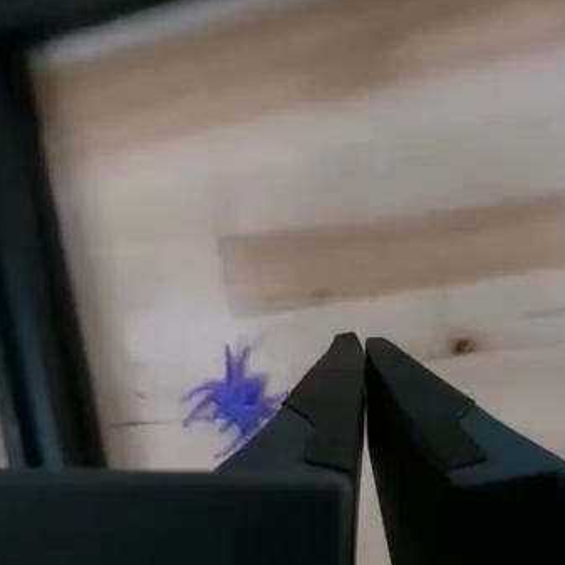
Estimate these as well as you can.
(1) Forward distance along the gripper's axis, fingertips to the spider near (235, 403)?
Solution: 4.3 centimeters
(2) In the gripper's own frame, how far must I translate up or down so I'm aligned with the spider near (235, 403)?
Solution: down: 3.8 centimeters
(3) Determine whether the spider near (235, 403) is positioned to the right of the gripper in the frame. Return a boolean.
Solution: false
